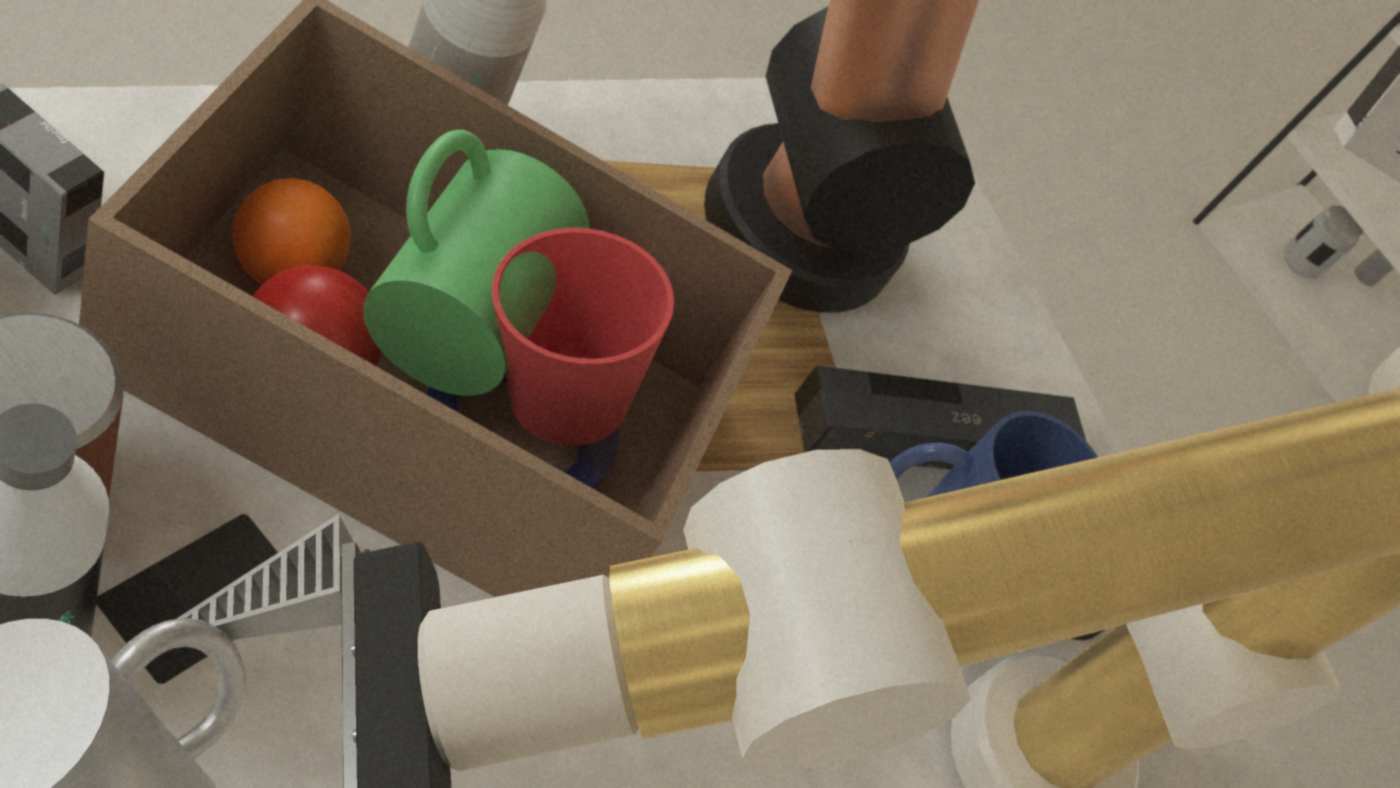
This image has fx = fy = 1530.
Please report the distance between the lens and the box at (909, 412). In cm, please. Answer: 93.5
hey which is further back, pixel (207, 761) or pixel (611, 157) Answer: pixel (611, 157)
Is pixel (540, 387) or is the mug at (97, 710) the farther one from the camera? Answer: pixel (540, 387)
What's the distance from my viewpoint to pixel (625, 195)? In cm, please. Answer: 83.6
